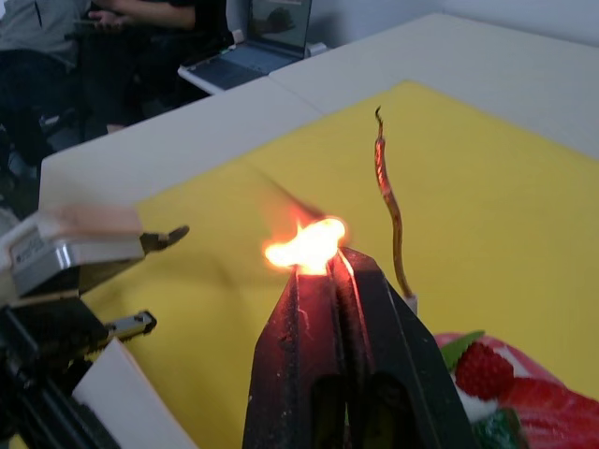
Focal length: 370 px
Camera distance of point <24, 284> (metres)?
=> 0.147 meters
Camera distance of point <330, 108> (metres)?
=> 0.515 meters
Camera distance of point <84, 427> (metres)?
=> 0.148 meters
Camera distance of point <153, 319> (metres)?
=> 0.215 meters
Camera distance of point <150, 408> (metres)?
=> 0.146 meters
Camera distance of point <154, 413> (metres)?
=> 0.146 meters
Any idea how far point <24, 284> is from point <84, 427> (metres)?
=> 0.063 meters
